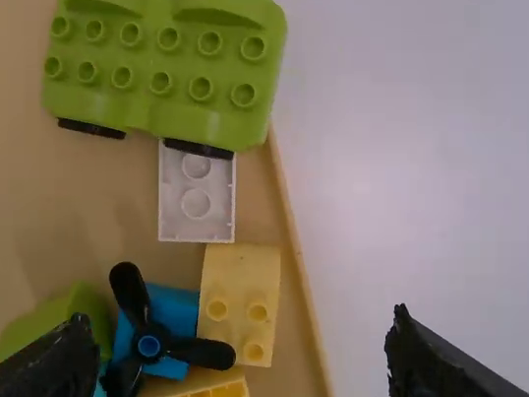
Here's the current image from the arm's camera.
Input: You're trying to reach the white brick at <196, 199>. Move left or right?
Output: left
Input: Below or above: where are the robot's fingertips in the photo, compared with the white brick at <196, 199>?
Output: below
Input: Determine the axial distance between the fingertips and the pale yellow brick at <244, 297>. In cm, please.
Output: 5.2 centimetres
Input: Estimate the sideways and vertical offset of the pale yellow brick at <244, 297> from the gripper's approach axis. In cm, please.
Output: 0.3 centimetres right; 3.2 centimetres down
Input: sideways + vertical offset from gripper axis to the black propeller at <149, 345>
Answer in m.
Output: 0.035 metres left; 0.046 metres down
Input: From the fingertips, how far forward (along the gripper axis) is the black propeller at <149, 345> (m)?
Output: 0.040 metres
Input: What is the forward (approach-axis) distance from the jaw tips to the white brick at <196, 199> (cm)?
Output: 7.7 centimetres
